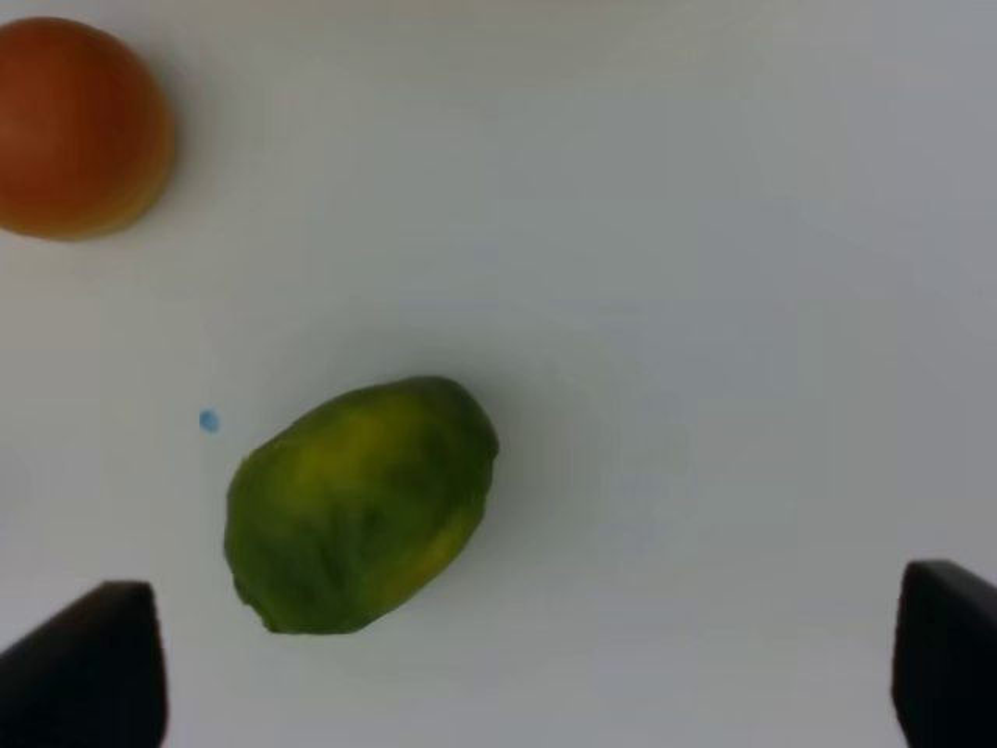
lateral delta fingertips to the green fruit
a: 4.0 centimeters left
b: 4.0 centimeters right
a: 4.0 centimeters left
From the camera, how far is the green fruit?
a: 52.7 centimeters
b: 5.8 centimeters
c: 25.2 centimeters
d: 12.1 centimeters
c: 25.2 centimeters
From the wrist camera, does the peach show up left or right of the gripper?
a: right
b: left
b: left
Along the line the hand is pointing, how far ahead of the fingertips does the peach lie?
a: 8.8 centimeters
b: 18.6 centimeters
b: 18.6 centimeters
